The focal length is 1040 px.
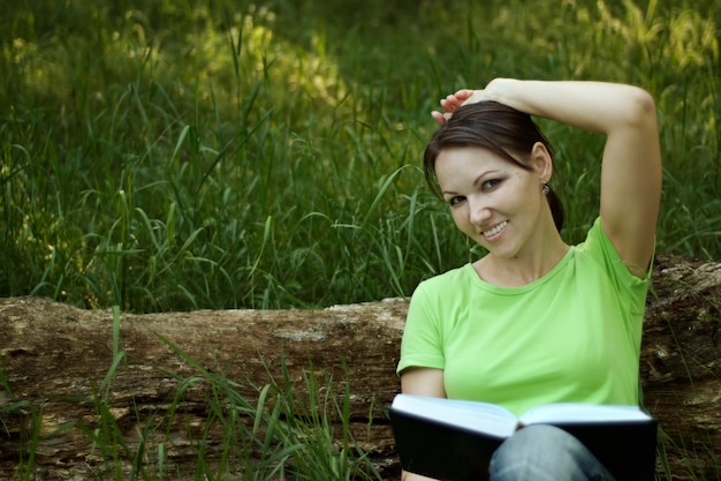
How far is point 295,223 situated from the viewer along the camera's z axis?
150 inches

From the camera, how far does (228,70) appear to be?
215 inches

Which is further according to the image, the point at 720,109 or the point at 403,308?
the point at 720,109

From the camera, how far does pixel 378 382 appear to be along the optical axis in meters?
2.81

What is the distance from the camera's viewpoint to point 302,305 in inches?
129

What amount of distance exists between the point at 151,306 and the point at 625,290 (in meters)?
1.60

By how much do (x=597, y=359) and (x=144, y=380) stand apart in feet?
3.77

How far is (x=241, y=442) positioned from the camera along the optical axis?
266 centimetres

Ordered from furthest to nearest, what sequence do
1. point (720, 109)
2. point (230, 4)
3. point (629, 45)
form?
point (230, 4) > point (629, 45) > point (720, 109)

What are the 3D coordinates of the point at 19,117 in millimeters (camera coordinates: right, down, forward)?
(-1365, -492, 4148)

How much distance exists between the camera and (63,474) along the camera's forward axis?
2598mm

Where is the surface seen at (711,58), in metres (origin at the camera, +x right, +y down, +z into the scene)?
(1.78, -0.92, 5.27)

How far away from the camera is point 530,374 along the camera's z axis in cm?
226

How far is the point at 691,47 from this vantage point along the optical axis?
5137 millimetres

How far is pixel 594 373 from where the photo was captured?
2.25m

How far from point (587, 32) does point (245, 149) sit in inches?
89.0

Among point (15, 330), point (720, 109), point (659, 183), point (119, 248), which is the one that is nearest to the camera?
point (659, 183)

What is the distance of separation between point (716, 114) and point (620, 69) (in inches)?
26.8

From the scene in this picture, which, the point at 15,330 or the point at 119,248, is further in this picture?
the point at 119,248

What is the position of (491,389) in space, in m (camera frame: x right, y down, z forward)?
(0.29, 0.33, 2.29)

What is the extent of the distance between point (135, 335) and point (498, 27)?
381 cm

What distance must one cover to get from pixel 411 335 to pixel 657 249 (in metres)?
1.60

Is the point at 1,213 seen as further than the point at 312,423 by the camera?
Yes
